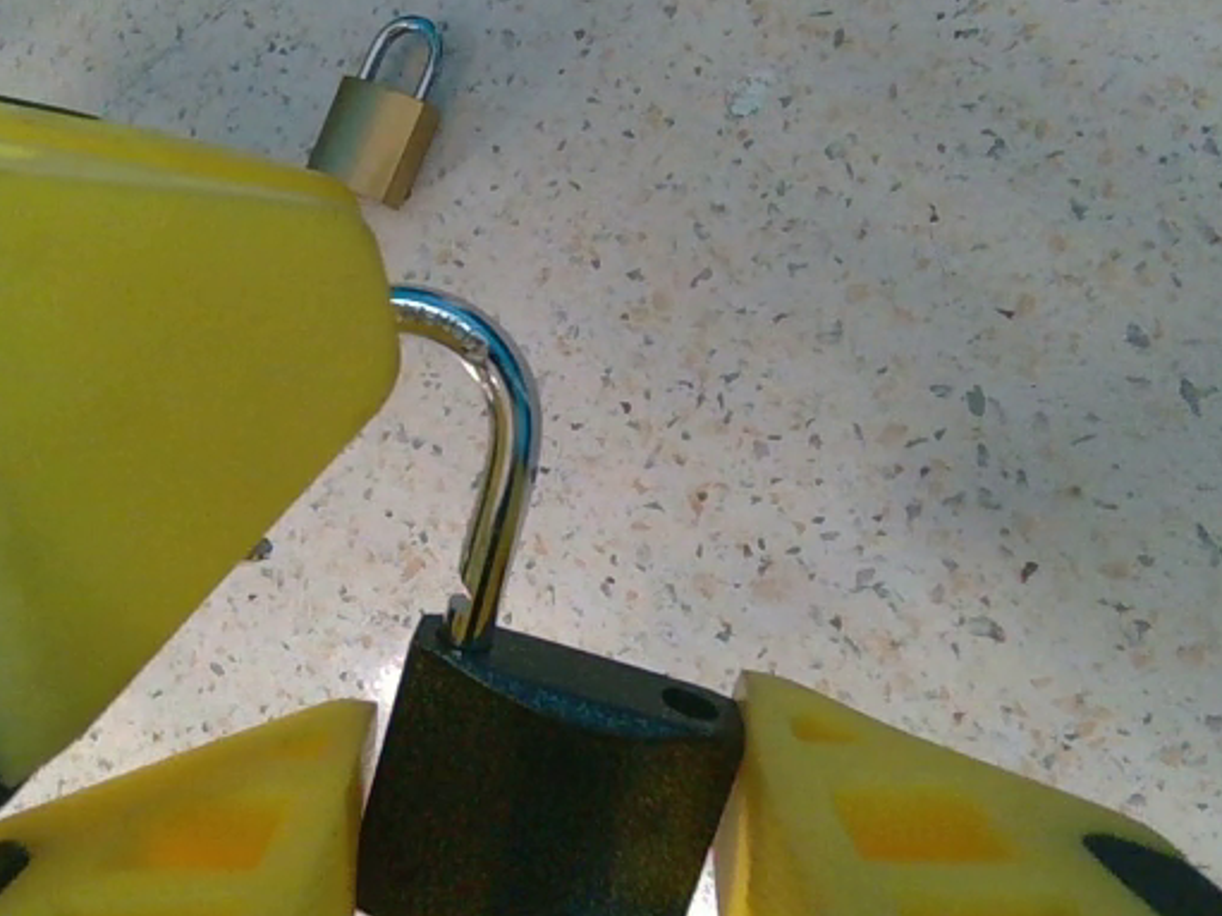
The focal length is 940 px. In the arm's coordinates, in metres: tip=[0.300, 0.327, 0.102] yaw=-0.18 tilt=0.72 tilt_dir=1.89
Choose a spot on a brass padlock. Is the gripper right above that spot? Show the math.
Brass padlock: at (381, 115)
Spot straight below the gripper: (545, 740)
Error right in the image ≈ -0.069 m
Error up in the image ≈ 0.112 m
Image right, in the arm's axes = (cos(yaw), sin(yaw)) = (cos(-0.18), sin(-0.18)) = (0.984, -0.179)
Image up, in the arm's axes = (-sin(yaw), cos(yaw)) = (0.179, 0.984)
Move = error right × image right + error up × image up = -0.069 × (0.984, -0.179) + 0.112 × (0.179, 0.984) = (-0.048, 0.123) m
Goal = tip + move = (0.300, 0.327) + (-0.048, 0.123) = (0.252, 0.450) m
Distance to move = √((-0.048)² + 0.123²) = 0.132 m
Lined up (within 0.02 m)? 0.132 ≥ 0.02, so no
